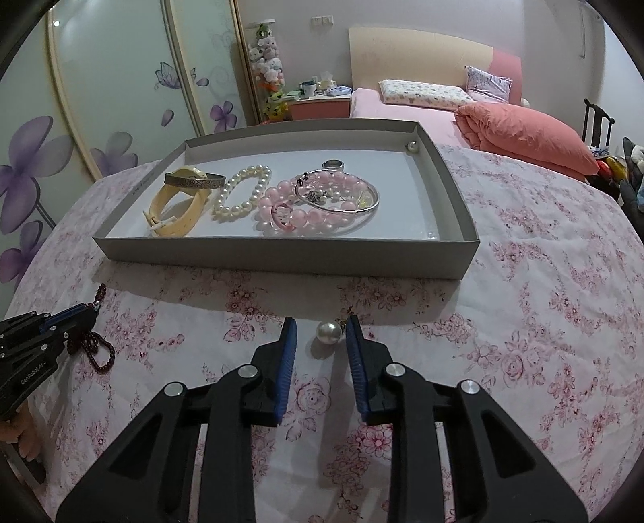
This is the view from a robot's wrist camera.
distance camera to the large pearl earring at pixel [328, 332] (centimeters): 12
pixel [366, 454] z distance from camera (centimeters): 9
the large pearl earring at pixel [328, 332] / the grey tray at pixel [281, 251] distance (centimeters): 5
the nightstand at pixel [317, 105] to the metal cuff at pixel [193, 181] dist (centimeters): 171
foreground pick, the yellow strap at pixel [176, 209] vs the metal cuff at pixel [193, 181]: metal cuff
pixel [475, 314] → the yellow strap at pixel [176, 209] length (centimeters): 28
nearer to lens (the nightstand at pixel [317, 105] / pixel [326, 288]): pixel [326, 288]
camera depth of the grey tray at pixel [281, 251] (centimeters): 14
